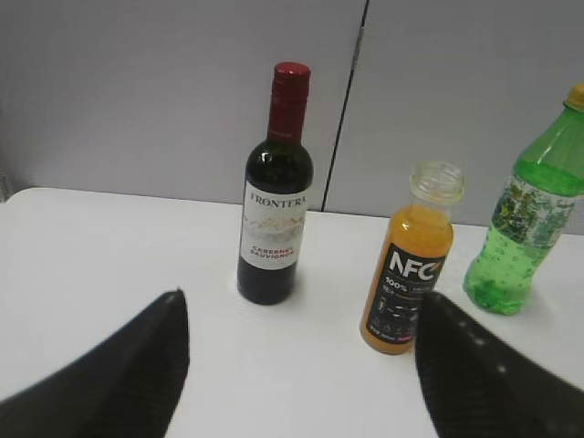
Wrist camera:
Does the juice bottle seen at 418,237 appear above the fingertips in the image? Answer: Yes.
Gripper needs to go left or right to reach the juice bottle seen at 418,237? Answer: Right, I think.
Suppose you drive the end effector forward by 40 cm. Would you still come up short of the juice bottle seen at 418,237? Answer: no
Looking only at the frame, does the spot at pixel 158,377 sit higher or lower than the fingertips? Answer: The spot at pixel 158,377 is lower in the frame.
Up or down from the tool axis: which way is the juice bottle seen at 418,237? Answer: Go down.
